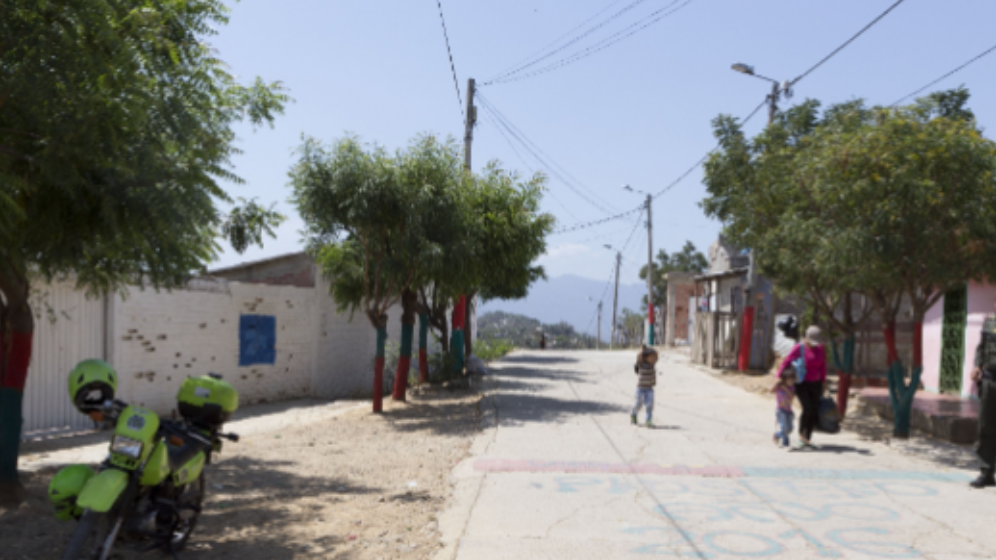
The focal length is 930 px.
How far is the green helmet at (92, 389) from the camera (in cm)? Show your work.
Endpoints: (88, 358), (88, 413)
True size ~ 32.3 cm
Size in pixels = 413 - 358 = 55 px
Depth = focal length * true size / size in pixels = 930 * 32.3 / 55 = 546.2 cm
